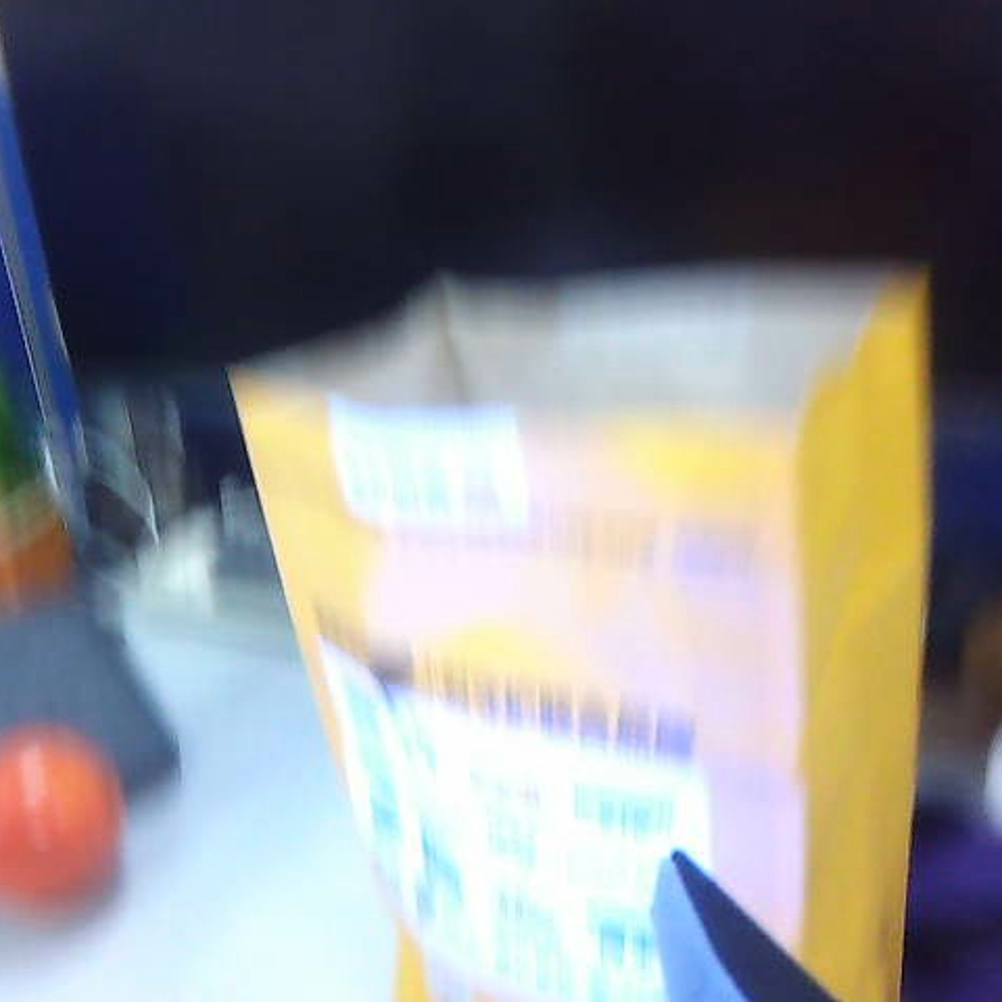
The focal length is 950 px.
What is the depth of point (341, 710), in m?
0.278
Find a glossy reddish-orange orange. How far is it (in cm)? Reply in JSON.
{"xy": [38, 802], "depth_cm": 42.7}
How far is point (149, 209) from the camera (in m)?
0.640
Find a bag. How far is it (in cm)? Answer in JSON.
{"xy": [600, 522], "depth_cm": 18.6}
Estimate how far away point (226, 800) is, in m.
0.519
